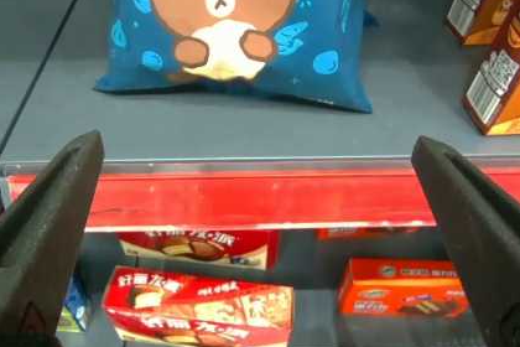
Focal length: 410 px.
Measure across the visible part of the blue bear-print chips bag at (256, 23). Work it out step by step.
True span: about 16.5 cm
Edges: (112, 23), (362, 23)
Apparent span = 362 - 112 = 250 px
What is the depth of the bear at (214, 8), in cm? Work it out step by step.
True span: about 8.6 cm
Edges: (152, 8), (292, 8)
Apparent span = 292 - 152 = 140 px
Distance from the camera = focal length * true span / apparent span = 410 * 8.6 / 140 = 25.2 cm
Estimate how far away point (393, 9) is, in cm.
39.6
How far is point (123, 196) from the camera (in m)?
0.27
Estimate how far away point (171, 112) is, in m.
0.29
